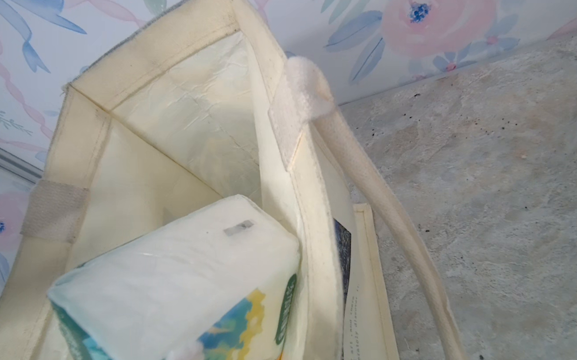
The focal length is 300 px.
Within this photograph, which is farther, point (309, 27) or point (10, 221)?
point (10, 221)

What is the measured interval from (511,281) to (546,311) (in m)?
0.036

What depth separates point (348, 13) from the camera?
0.430 metres

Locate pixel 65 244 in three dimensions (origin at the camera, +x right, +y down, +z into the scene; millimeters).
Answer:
(-156, 43, 218)

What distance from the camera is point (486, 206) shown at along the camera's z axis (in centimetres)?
32.4

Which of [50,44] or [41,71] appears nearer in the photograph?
[50,44]

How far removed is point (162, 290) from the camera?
0.101m

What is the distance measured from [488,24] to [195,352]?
51.1 cm

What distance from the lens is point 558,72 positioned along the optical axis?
0.365 meters

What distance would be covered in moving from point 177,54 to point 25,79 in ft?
1.794

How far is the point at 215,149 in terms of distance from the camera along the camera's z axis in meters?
0.309

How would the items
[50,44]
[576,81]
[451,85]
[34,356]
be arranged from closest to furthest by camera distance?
[34,356], [576,81], [451,85], [50,44]

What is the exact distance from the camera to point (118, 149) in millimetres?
258

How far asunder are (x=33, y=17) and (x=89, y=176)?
42.1 cm

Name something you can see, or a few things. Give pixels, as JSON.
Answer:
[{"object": "rope handle", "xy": [428, 272]}]

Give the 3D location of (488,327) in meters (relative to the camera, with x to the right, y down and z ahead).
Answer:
(0.195, 0.135, 0.265)

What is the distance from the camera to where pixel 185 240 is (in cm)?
12.1

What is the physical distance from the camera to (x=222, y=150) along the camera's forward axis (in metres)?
0.313
